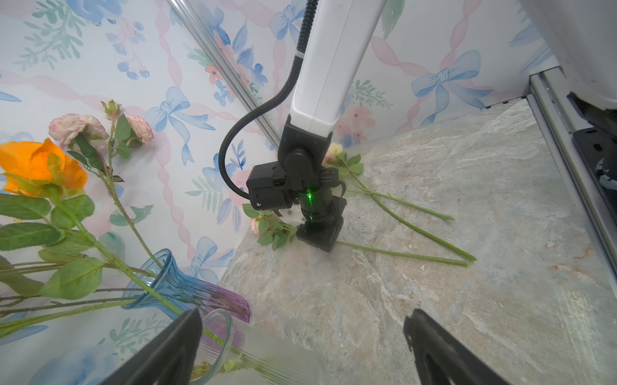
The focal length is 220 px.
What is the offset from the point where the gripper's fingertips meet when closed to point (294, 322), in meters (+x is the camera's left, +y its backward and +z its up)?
(0.016, -0.318, -0.172)

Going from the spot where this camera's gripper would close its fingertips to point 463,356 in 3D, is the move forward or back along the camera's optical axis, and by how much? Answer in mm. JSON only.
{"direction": "back", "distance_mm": 28}

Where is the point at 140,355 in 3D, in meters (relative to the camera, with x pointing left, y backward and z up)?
(0.051, -0.068, -0.046)

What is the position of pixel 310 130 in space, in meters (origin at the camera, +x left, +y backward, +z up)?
(-0.008, -0.237, 0.068)

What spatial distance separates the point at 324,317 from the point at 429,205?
277 mm

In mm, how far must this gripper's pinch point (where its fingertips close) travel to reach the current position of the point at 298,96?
193

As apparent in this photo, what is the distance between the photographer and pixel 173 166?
594 mm

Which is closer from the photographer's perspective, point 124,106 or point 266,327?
point 266,327

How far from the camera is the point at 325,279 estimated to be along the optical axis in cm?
43.4

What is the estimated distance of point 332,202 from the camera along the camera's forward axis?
1.099 feet

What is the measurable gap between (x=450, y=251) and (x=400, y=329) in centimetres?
13.7

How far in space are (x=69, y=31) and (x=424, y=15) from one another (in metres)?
0.764

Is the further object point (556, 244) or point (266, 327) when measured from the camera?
point (266, 327)

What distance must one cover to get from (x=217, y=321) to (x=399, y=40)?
63.9 cm

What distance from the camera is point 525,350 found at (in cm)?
23.6

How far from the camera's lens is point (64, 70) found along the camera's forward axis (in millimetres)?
454

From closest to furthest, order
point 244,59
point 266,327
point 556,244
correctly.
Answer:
point 556,244
point 266,327
point 244,59

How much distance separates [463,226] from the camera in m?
0.354

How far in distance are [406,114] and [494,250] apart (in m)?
0.439

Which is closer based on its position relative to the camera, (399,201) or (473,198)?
(473,198)

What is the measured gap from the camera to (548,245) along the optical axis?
0.925 feet

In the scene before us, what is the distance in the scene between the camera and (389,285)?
35.9 cm

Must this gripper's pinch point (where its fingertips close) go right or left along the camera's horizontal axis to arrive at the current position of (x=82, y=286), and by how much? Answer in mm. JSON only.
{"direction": "left", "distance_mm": 206}

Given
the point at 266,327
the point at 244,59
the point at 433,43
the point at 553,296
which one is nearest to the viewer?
the point at 553,296

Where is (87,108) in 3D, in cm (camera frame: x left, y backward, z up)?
(47.5, -47.5, 18.3)

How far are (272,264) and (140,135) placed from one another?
1.363 ft

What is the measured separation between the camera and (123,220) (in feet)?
1.648
